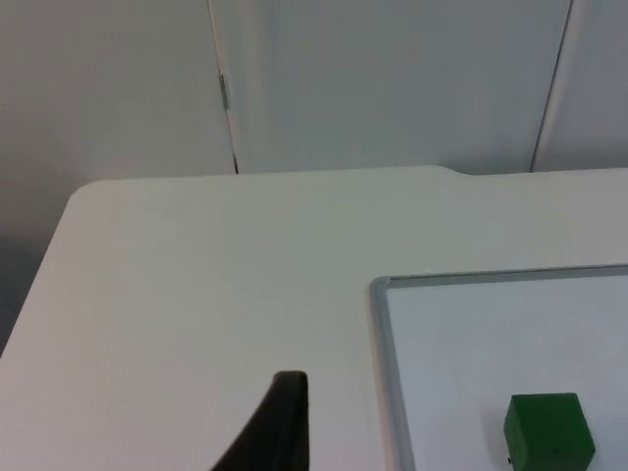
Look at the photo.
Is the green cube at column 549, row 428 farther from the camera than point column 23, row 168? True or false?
False
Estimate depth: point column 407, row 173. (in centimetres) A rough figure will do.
78
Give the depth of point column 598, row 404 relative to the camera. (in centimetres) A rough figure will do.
51
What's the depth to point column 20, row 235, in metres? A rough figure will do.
0.85
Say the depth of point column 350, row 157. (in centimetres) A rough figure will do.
78
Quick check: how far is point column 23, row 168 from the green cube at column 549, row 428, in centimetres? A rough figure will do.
68
